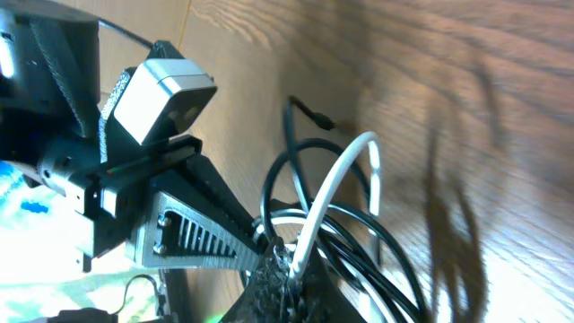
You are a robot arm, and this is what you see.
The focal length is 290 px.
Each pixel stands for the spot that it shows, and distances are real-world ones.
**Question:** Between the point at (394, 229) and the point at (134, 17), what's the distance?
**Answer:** 753 mm

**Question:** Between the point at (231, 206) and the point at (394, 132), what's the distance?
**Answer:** 110 mm

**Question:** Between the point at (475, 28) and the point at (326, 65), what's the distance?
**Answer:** 112 mm

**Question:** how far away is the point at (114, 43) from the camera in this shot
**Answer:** 682 mm

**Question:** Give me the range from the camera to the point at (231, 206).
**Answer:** 185 mm

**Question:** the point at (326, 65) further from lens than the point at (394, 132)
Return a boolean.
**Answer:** true

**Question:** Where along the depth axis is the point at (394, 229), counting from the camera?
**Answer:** 166 mm

